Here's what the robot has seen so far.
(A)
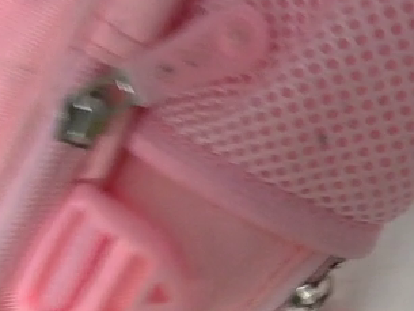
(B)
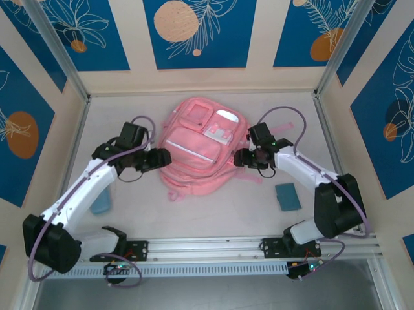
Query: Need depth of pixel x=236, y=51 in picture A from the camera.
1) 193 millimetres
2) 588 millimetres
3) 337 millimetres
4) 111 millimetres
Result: 4
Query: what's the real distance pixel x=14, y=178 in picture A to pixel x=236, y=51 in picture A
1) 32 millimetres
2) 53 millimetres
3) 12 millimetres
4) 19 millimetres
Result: 2
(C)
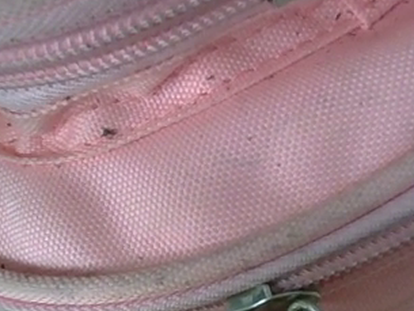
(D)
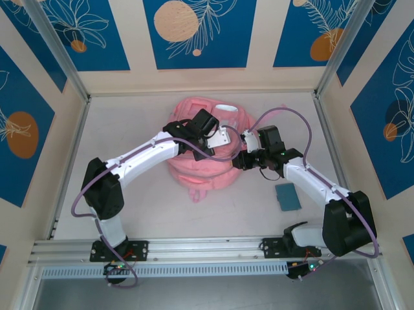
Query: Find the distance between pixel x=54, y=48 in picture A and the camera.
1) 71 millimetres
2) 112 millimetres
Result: 2
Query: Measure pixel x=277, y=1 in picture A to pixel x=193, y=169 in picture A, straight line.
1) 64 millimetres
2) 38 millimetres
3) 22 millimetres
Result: 2
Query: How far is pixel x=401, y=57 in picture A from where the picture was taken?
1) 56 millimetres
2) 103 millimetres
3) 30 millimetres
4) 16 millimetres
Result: 2
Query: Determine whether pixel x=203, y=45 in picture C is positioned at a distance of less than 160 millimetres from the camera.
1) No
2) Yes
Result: 2
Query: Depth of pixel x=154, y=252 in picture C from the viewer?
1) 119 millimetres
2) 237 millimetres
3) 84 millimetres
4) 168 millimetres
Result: 3
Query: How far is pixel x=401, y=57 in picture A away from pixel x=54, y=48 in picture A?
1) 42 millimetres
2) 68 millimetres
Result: 2
